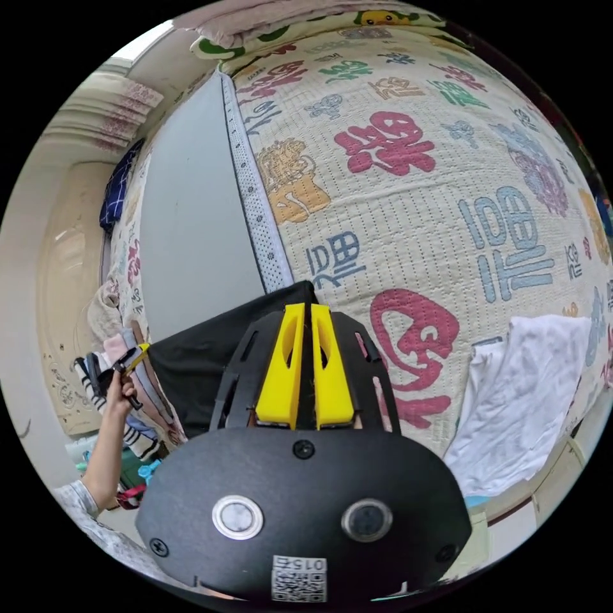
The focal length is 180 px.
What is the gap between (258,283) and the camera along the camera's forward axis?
32.6 centimetres

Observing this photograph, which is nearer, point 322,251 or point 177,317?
point 322,251

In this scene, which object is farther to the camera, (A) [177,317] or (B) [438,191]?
(A) [177,317]

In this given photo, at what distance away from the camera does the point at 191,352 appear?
388mm

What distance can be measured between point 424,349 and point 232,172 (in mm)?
542

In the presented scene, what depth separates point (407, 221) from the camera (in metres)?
0.238

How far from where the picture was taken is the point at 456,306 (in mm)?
223

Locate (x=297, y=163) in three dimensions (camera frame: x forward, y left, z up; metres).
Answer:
(0.284, 0.020, 0.297)

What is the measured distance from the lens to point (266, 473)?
3.9 centimetres

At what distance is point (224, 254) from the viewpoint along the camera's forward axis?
352mm

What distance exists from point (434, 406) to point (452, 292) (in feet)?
0.649

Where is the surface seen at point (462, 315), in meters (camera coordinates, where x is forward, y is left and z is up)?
(0.220, -0.244, -0.003)

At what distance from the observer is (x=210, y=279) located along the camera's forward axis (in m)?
0.373

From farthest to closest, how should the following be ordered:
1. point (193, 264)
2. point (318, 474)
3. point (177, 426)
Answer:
1. point (177, 426)
2. point (193, 264)
3. point (318, 474)

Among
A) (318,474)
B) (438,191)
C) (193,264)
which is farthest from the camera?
(193,264)

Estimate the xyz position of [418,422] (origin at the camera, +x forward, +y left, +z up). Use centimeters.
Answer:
(26.5, -21.1, -20.6)

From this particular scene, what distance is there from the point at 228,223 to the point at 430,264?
390mm

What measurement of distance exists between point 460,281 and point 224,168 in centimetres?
55.6

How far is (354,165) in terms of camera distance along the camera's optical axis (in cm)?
25.2

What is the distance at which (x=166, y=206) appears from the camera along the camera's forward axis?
442 mm

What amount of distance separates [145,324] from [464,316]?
1.073 metres

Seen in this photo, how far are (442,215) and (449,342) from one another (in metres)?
0.203

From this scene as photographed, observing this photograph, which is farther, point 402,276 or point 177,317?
point 177,317
